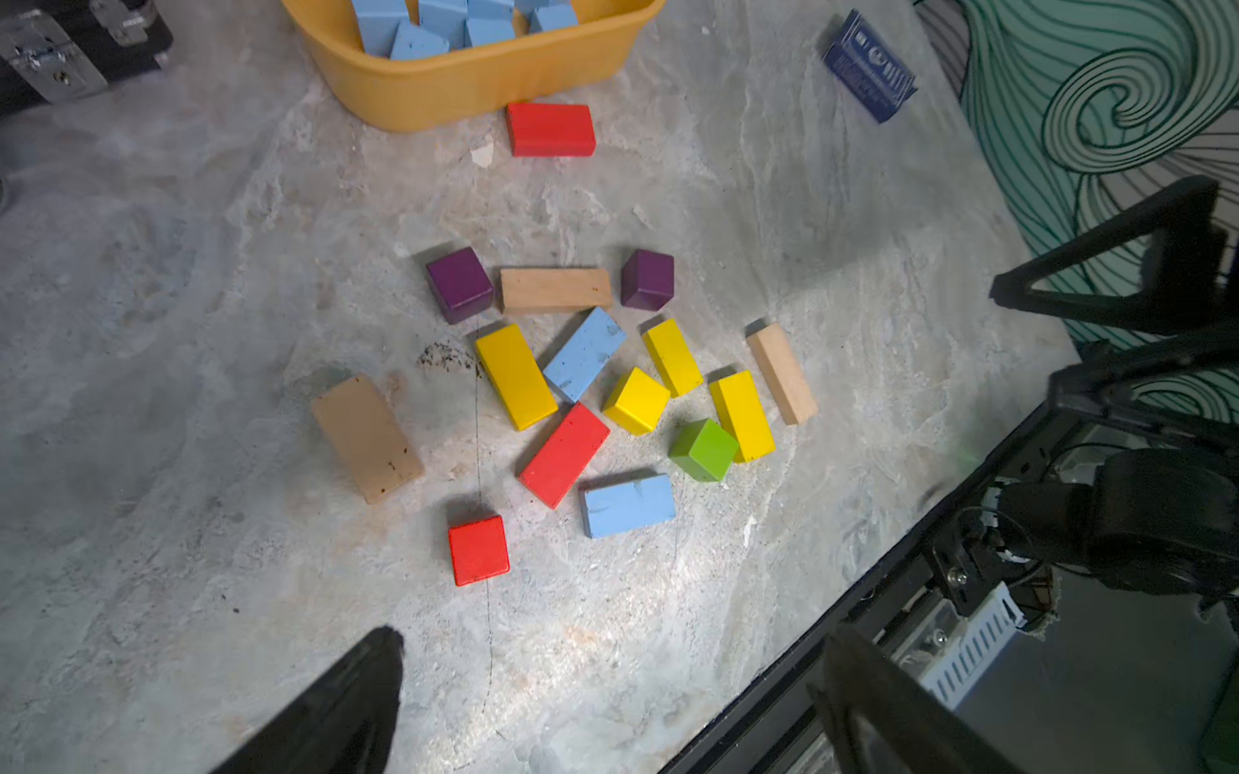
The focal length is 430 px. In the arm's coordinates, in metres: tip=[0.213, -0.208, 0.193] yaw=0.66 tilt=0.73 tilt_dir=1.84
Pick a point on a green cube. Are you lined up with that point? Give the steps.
Green cube: pixel (703, 449)
Where the gripper would land if lowered straight down: (514, 541)
Error right in the picture ≈ 0.118 m
Error up in the picture ≈ 0.054 m
Picture right, in the arm's axes = (cos(yaw), sin(yaw)) = (cos(0.66), sin(0.66)) = (0.790, 0.613)
Picture up, in the arm's axes = (-sin(yaw), cos(yaw)) = (-0.613, 0.790)
Move = error right × picture right + error up × picture up = 0.118 × (0.790, 0.613) + 0.054 × (-0.613, 0.790) = (0.060, 0.115) m
Target = tip + move = (0.213, -0.208) + (0.060, 0.115) = (0.273, -0.093) m
Length of the move = √(0.060² + 0.115²) = 0.130 m
Lined up (within 0.02 m)? 0.130 ≥ 0.02, so no
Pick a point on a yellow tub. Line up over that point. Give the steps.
Yellow tub: pixel (402, 95)
Where the gripper would land if lowered straight down: (514, 541)
Error right in the picture ≈ -0.079 m
Error up in the picture ≈ 0.237 m
Picture right, in the arm's axes = (cos(yaw), sin(yaw)) = (cos(0.66), sin(0.66)) = (0.790, 0.613)
Picture up, in the arm's axes = (-sin(yaw), cos(yaw)) = (-0.613, 0.790)
Move = error right × picture right + error up × picture up = -0.079 × (0.790, 0.613) + 0.237 × (-0.613, 0.790) = (-0.208, 0.139) m
Target = tip + move = (0.213, -0.208) + (-0.208, 0.139) = (0.005, -0.069) m
Length of the move = √((-0.208)² + 0.139²) = 0.250 m
Lined up already (within 0.02 m)? 0.250 ≥ 0.02, so no
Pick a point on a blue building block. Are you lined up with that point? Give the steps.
Blue building block: pixel (639, 504)
Where the gripper would land if lowered straight down: (514, 541)
Error right in the picture ≈ 0.078 m
Error up in the picture ≈ 0.021 m
Picture right, in the arm's axes = (cos(yaw), sin(yaw)) = (cos(0.66), sin(0.66)) = (0.790, 0.613)
Picture up, in the arm's axes = (-sin(yaw), cos(yaw)) = (-0.613, 0.790)
Move = error right × picture right + error up × picture up = 0.078 × (0.790, 0.613) + 0.021 × (-0.613, 0.790) = (0.049, 0.064) m
Target = tip + move = (0.213, -0.208) + (0.049, 0.064) = (0.262, -0.144) m
Length of the move = √(0.049² + 0.064²) = 0.081 m
Lined up (within 0.02 m)? 0.081 ≥ 0.02, so no
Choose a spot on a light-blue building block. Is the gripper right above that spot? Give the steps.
Light-blue building block: pixel (376, 41)
Where the gripper would land if lowered straight down: (514, 541)
Error right in the picture ≈ -0.100 m
Error up in the picture ≈ 0.288 m
Picture right, in the arm's axes = (cos(yaw), sin(yaw)) = (cos(0.66), sin(0.66)) = (0.790, 0.613)
Picture up, in the arm's axes = (-sin(yaw), cos(yaw)) = (-0.613, 0.790)
Move = error right × picture right + error up × picture up = -0.100 × (0.790, 0.613) + 0.288 × (-0.613, 0.790) = (-0.256, 0.166) m
Target = tip + move = (0.213, -0.208) + (-0.256, 0.166) = (-0.043, -0.042) m
Length of the move = √((-0.256)² + 0.166²) = 0.305 m
Lined up (within 0.02 m)? 0.305 ≥ 0.02, so no
